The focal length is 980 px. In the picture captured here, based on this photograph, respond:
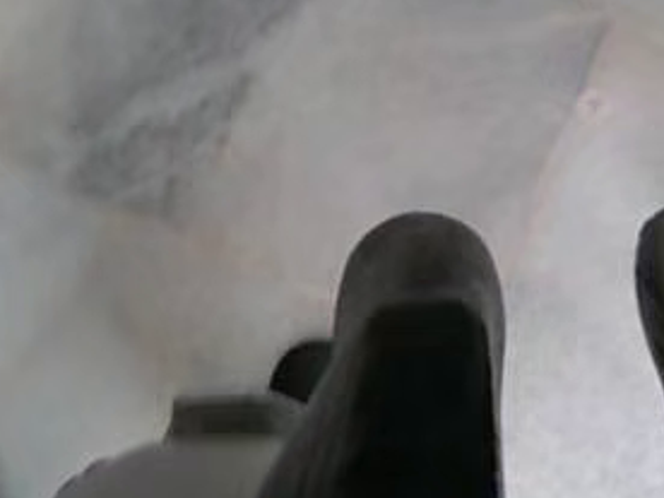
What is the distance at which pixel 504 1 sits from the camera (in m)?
0.642

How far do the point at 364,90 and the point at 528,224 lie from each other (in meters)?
0.142

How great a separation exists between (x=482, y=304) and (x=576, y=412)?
0.570m

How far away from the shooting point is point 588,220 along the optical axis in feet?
2.061

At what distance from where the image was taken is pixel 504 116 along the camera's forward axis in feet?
2.089

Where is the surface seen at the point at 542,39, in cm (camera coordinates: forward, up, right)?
(63.7, 14.1, 14.2)

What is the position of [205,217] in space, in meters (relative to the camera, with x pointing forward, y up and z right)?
(0.658, 0.021, -0.081)

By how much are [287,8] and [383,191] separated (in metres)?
0.141

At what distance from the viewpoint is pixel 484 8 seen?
0.645 metres

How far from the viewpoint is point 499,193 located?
635mm

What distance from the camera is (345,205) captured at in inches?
25.40

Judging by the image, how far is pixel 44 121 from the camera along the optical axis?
679 millimetres

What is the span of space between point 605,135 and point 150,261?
0.313 m

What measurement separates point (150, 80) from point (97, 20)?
5.5 centimetres

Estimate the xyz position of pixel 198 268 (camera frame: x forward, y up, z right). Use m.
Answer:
(0.657, -0.013, -0.085)

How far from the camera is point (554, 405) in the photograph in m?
0.626

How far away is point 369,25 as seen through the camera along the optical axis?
0.655 m

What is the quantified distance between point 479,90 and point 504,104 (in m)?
0.019
